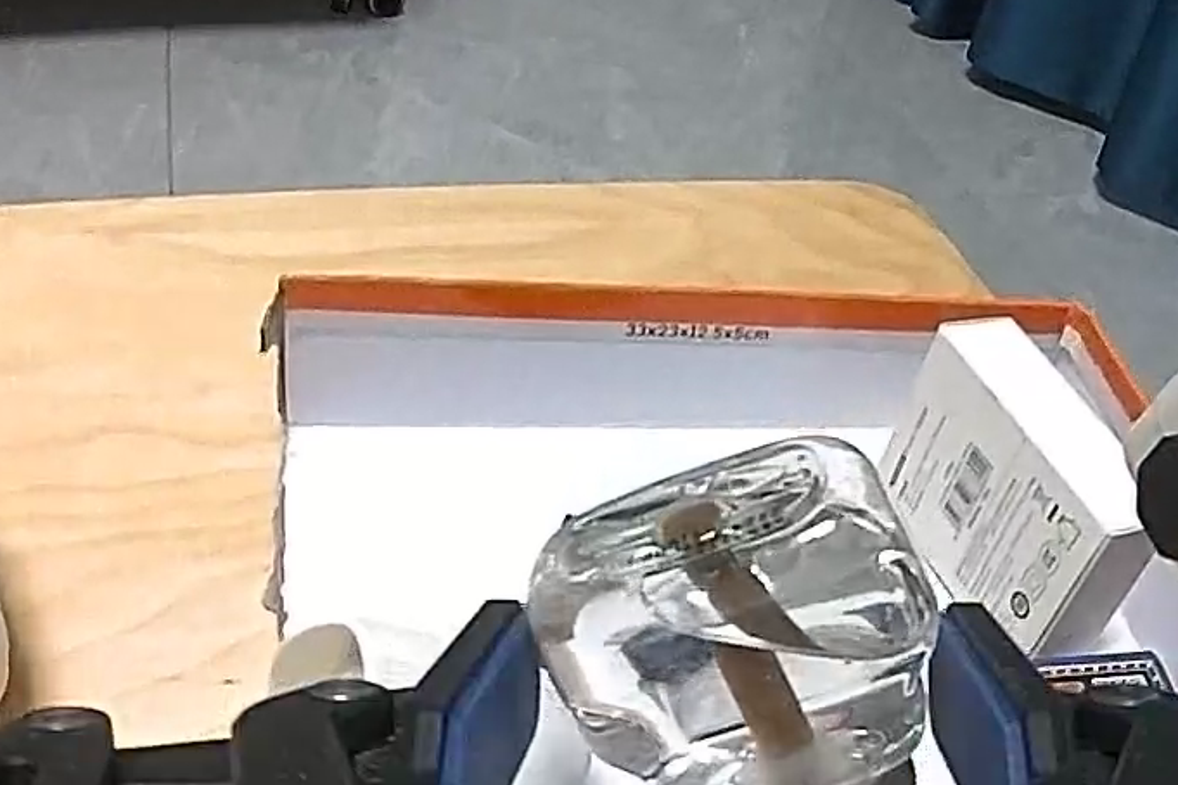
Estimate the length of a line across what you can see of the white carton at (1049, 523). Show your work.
True size: about 7.4 cm
Edges: (914, 388), (1123, 597)
Apparent size = sqrt((1123 - 914)^2 + (597 - 388)^2) = 296 px
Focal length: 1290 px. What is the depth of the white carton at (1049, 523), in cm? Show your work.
Depth = focal length * true size / apparent size = 1290 * 7.4 / 296 = 32.2 cm
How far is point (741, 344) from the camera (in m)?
0.341
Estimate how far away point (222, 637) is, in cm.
26.9
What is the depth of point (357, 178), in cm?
110.2
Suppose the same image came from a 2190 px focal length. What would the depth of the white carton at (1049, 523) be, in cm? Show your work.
Depth = focal length * true size / apparent size = 2190 * 7.4 / 296 = 54.8 cm
